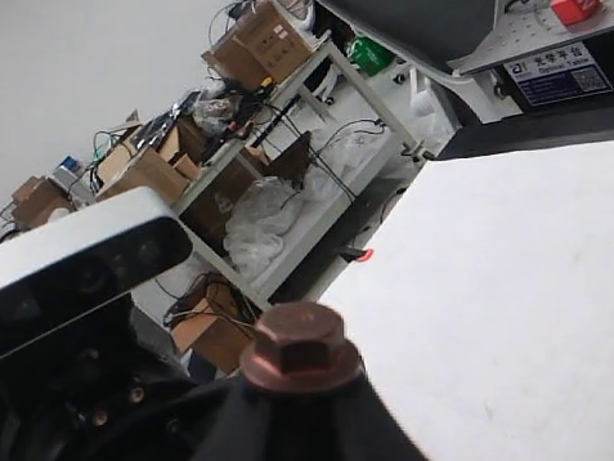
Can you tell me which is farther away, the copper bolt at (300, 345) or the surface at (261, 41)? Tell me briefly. The surface at (261, 41) is more distant.
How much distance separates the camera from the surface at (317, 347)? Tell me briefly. 0.10 meters from the camera.
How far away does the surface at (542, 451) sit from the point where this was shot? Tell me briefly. Somewhere near 0.39 meters.
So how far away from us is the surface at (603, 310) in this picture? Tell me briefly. About 0.46 meters.
